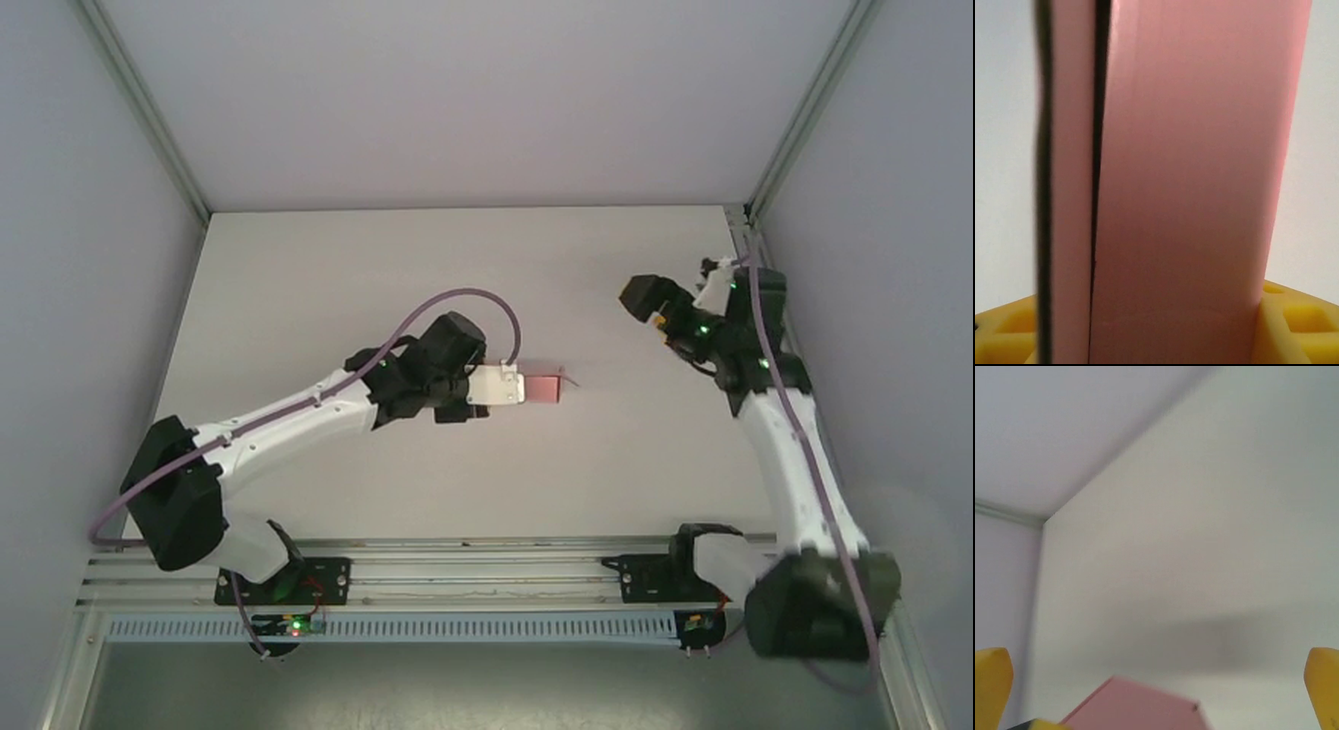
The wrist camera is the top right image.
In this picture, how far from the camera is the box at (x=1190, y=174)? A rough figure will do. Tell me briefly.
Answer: Close to 6 cm.
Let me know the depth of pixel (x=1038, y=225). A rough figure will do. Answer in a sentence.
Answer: It's about 32 cm away.
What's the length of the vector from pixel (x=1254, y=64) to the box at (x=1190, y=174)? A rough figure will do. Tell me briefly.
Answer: Somewhere around 3 cm.
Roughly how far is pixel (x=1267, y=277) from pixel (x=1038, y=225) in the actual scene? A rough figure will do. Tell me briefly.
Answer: roughly 23 cm
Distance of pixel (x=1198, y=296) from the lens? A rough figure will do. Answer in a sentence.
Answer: That's 7 cm.
